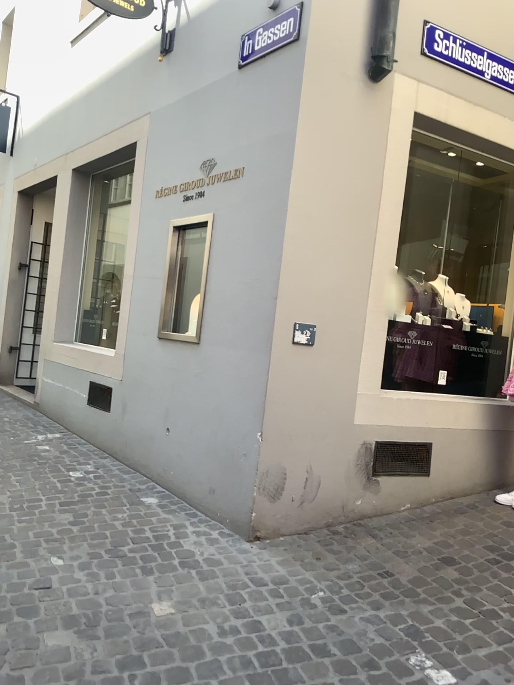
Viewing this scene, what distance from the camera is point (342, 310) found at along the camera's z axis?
329cm

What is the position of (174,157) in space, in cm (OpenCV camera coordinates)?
(-61, -133, 413)

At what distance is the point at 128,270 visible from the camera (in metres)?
4.50

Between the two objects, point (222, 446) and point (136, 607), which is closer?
point (136, 607)

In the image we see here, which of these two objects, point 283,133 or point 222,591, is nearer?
point 222,591

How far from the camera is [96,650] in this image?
2.05m

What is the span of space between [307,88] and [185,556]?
254cm

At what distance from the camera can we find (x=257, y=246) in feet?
10.7

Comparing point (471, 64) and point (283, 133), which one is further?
point (471, 64)

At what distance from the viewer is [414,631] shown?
2.35 m

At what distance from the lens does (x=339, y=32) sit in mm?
3195

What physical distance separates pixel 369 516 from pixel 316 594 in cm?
97

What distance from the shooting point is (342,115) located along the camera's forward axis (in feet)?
10.6

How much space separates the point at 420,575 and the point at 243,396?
129 cm

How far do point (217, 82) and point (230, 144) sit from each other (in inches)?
20.5

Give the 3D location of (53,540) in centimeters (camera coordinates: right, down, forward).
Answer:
(-103, 101, 286)

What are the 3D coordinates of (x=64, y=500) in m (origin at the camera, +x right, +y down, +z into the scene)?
(-1.16, 0.96, 3.40)

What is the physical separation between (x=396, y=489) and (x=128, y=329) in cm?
226

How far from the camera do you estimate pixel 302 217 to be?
10.3ft

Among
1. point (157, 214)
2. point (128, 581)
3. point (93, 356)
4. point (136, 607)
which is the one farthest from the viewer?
point (93, 356)

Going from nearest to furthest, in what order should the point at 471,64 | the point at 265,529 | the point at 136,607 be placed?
the point at 136,607, the point at 265,529, the point at 471,64

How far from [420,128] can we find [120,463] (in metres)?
3.14

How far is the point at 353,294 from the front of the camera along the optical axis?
10.9ft
